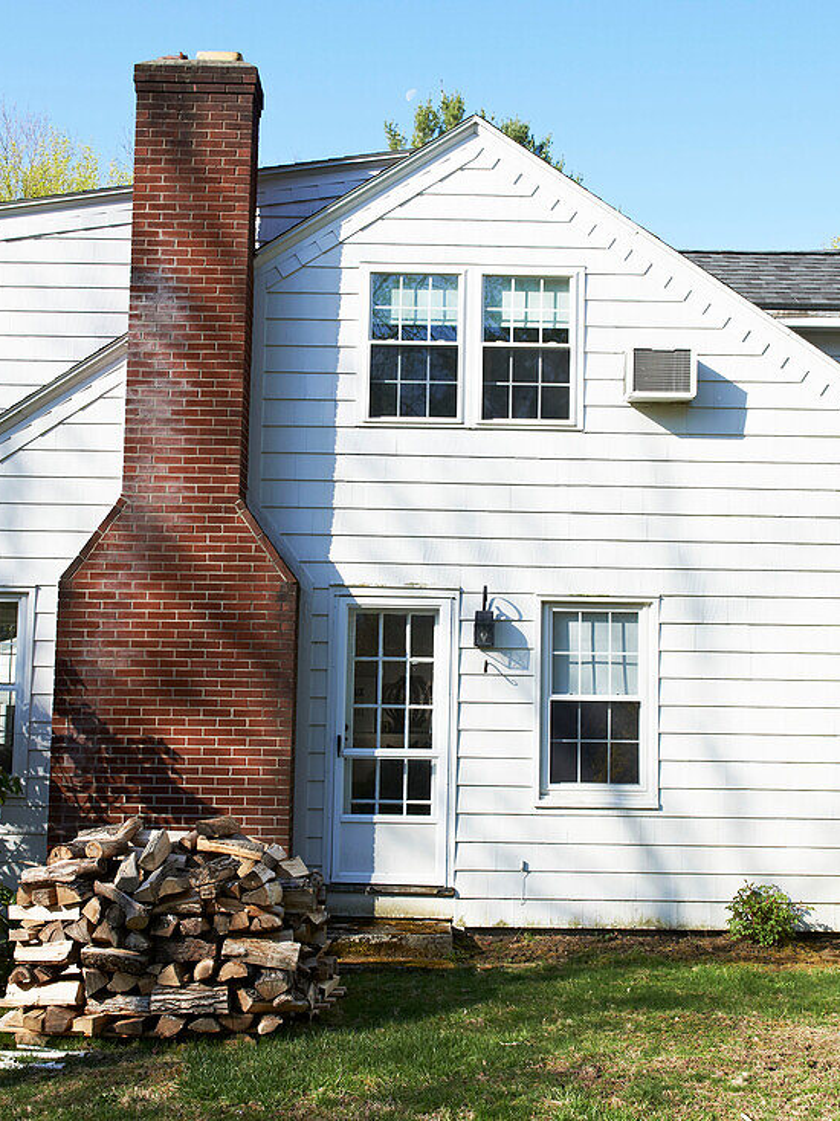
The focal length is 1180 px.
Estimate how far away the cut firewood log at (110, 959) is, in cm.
644.9
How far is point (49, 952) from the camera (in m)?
6.52
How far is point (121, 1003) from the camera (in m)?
6.45
